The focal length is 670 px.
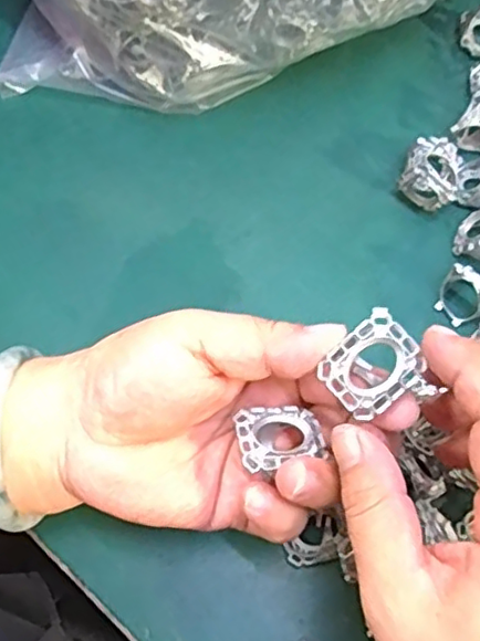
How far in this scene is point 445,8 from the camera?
40.2cm

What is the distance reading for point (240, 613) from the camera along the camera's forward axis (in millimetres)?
269

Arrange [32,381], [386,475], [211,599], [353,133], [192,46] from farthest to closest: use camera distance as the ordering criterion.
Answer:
1. [353,133]
2. [192,46]
3. [211,599]
4. [32,381]
5. [386,475]

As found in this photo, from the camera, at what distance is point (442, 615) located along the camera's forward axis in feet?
0.604

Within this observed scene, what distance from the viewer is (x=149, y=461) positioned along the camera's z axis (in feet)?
0.764

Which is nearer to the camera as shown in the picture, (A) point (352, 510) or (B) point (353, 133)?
(A) point (352, 510)

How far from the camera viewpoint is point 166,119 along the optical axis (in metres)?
0.368

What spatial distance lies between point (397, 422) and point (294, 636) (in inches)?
4.24

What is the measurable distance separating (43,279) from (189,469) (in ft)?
0.456

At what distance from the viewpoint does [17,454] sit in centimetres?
23.2

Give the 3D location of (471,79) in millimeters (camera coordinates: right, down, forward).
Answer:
(128, -134, 377)

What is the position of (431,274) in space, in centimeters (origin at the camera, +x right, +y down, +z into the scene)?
(9.5, -2.3, 33.3)

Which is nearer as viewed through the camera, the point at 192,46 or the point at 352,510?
the point at 352,510

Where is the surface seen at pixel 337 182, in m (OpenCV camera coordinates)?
(0.051, -0.071, 0.353)

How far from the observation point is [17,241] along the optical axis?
13.24 inches

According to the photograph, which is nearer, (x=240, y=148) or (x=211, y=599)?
(x=211, y=599)

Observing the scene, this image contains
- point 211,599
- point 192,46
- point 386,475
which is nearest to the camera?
point 386,475

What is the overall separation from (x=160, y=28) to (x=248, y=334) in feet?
0.575

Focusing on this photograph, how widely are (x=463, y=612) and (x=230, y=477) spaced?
0.312 feet

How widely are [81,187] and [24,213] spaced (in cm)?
3.1

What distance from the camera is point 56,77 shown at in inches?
14.76

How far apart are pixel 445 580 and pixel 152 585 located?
131mm

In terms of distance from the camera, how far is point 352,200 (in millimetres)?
349
